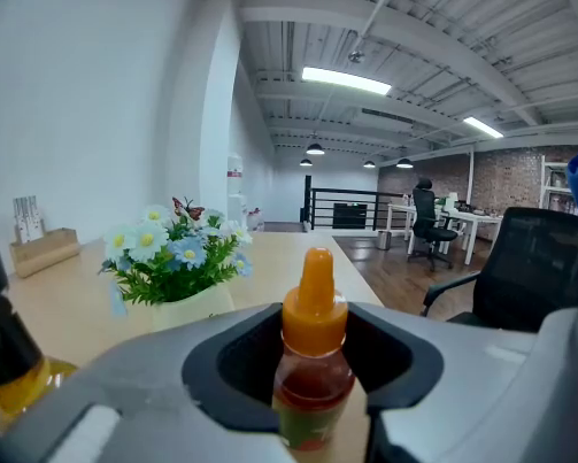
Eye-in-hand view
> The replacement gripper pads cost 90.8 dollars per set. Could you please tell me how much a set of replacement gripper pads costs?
90.8 dollars
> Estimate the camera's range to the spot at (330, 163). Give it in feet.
About 15.6 ft
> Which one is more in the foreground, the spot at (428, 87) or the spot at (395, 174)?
The spot at (428, 87)
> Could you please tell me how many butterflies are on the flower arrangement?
There is one butterfly on the flower arrangement.
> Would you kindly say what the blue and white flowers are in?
The blue and white flowers are in a pale pot on the table.
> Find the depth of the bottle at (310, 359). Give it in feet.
About 0.3 ft
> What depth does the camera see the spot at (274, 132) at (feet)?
About 15.5 ft
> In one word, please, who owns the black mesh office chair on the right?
Unknown
